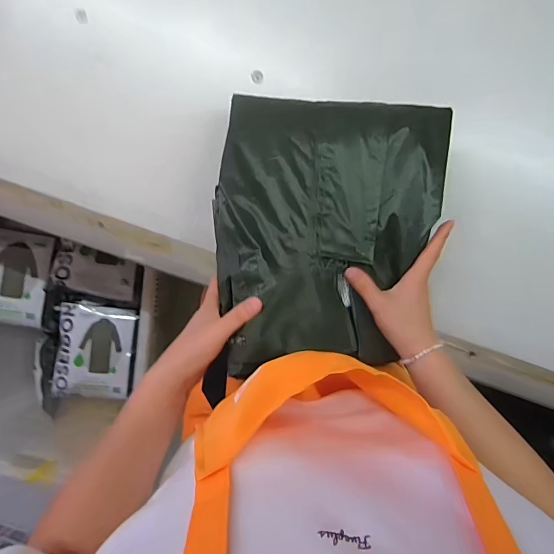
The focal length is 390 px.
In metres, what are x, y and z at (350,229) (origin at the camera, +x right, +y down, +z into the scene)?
(0.079, -0.051, 0.423)

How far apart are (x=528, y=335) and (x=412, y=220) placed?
0.836 meters

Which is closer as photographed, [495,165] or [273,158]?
[273,158]

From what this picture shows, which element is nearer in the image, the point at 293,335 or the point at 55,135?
the point at 293,335

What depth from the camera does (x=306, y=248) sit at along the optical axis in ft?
1.337

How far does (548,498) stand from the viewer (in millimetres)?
346

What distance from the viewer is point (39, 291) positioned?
1.065 metres

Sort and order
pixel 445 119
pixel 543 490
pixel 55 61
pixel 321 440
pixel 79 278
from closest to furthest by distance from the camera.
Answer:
pixel 321 440
pixel 543 490
pixel 445 119
pixel 55 61
pixel 79 278

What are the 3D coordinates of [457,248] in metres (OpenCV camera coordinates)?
(0.514, -0.082, 1.119)

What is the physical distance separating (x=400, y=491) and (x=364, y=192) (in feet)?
0.951

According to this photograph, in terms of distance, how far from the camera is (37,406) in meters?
1.303

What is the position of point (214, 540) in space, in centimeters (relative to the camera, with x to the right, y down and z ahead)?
(-3.2, 13.3, 19.8)

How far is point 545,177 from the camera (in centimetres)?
85.0

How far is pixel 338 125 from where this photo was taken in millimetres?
423

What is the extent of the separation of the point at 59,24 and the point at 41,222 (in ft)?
0.845

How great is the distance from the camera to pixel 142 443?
35.8cm

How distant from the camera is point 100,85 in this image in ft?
1.710

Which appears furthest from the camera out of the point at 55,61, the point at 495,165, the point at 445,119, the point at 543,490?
the point at 495,165

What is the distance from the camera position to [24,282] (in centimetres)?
105.0

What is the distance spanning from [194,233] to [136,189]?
0.101 m

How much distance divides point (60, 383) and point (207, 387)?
0.826 meters

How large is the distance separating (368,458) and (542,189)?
86.2cm

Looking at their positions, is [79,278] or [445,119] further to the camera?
[79,278]
